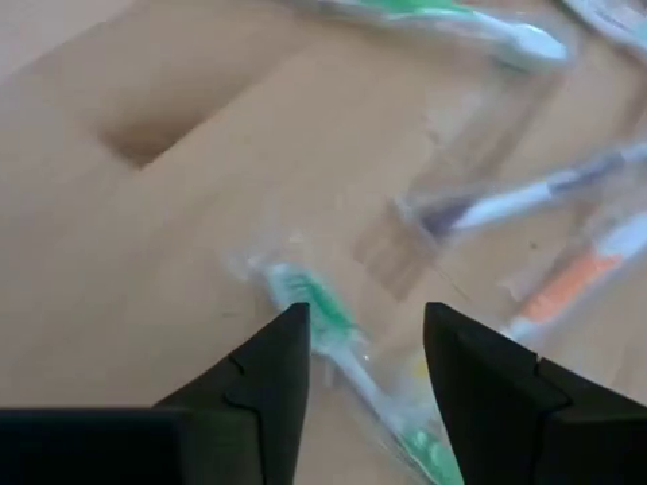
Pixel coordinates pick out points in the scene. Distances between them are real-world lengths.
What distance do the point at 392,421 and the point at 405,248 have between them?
0.197 ft

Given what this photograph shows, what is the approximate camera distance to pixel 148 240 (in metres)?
0.131

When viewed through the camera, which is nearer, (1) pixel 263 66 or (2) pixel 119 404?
(2) pixel 119 404

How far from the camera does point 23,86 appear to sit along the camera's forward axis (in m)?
0.130

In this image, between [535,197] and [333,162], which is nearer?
[333,162]

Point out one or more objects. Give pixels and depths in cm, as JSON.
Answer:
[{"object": "green brush", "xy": [336, 336], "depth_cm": 14.1}]

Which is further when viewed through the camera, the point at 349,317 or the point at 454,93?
the point at 454,93

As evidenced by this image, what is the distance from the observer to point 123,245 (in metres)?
0.128

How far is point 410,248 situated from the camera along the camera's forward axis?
0.531 ft

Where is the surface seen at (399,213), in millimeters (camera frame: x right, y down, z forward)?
(29, -11, 164)

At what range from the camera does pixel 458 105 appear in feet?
0.621

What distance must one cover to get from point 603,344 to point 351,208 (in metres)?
0.124

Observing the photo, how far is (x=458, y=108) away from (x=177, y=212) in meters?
0.127

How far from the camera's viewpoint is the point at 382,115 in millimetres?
173

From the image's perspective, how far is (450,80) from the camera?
0.628 ft

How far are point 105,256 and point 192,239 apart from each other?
25 millimetres

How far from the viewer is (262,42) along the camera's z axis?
163 millimetres

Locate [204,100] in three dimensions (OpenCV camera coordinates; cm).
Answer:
(-4.1, -4.9, 14.9)
